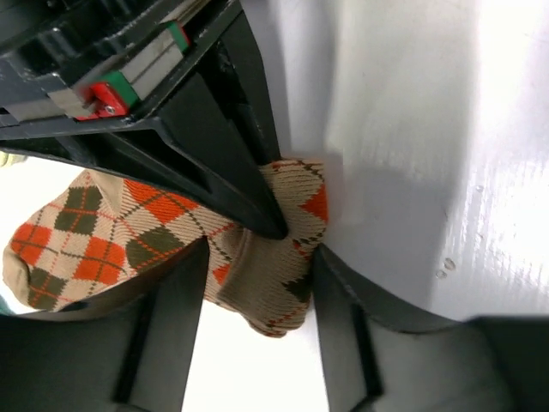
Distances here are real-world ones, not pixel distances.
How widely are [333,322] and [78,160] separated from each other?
10.5 centimetres

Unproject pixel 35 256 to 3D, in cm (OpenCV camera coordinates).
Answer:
(-16.3, 3.3, 22.8)

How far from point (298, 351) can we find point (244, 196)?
0.300 ft

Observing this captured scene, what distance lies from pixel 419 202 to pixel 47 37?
0.123 m

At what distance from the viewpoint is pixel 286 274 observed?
0.142 meters

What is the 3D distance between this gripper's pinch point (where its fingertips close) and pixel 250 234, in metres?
0.007

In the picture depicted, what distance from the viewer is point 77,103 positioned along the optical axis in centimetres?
7.4

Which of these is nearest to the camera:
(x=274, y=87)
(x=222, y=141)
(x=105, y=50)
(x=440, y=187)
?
(x=105, y=50)

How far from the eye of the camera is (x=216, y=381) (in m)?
0.196

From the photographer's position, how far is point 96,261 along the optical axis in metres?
0.208

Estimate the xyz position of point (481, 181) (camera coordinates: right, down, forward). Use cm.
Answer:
(7.3, -0.9, 11.6)

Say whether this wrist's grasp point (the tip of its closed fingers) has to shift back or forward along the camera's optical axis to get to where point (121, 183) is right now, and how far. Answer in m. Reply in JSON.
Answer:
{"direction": "forward", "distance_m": 0.037}

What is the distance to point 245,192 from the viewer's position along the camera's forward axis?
0.117 m

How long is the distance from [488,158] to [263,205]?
0.263 ft

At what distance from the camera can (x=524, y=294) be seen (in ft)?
0.379

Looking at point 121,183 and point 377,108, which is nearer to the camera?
point 377,108

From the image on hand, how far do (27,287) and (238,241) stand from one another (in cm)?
17.8

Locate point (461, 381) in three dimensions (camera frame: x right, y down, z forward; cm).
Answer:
(2.0, 1.9, 3.6)

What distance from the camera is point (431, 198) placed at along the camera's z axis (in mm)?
125

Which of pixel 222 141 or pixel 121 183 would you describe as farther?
pixel 121 183

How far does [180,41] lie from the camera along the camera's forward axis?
0.085 meters

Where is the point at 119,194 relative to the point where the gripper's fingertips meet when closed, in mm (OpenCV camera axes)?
(-81, -25, 39)

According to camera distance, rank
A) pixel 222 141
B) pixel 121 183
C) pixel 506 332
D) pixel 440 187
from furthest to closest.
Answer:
pixel 121 183 → pixel 440 187 → pixel 222 141 → pixel 506 332

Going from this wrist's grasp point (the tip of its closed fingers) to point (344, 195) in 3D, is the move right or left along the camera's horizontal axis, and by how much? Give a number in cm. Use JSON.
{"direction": "right", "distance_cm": 3.6}

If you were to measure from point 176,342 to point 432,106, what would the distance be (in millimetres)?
117

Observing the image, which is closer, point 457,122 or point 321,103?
point 457,122

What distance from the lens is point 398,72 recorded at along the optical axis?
12.4cm
